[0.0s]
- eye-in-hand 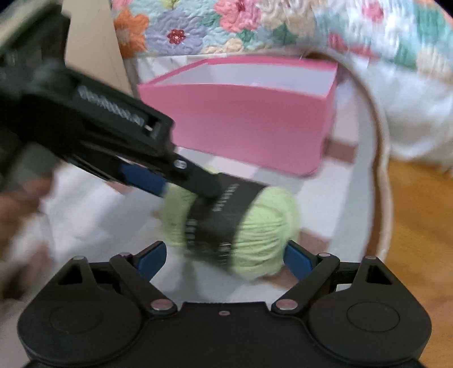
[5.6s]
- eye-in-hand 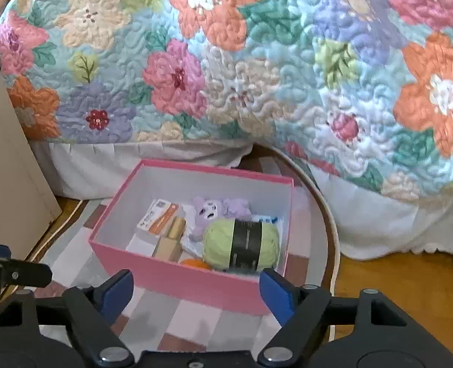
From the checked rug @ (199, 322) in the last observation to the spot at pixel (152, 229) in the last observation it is 181 mm.
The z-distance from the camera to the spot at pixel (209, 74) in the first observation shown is 402 mm.
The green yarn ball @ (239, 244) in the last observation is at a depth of 386 mm.
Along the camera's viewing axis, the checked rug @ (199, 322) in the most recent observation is 371 mm out.
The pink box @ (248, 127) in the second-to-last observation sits 228 mm from the camera.
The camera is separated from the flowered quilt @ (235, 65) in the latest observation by 357 mm.
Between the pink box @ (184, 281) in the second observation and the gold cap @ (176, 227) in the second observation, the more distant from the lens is the gold cap.
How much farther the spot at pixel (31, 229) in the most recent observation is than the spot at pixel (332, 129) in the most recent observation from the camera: 90 mm.
